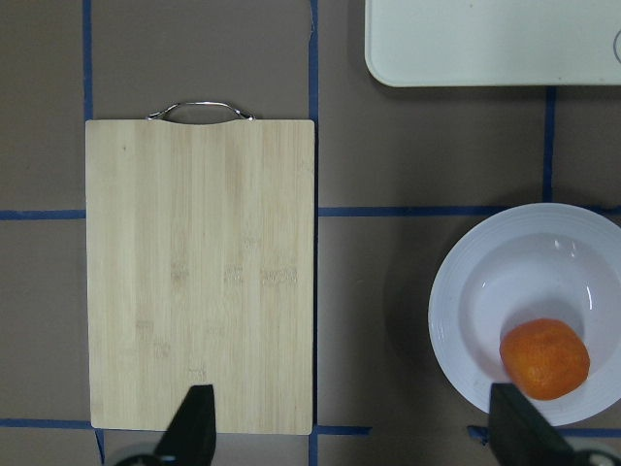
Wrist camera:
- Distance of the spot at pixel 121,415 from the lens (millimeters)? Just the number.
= 481
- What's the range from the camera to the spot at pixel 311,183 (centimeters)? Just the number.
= 45.6
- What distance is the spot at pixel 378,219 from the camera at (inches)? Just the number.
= 18.2
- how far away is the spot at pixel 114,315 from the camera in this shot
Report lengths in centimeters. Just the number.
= 47.4
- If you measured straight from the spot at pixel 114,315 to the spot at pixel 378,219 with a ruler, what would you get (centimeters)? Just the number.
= 29.5
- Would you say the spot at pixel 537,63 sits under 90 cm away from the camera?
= yes
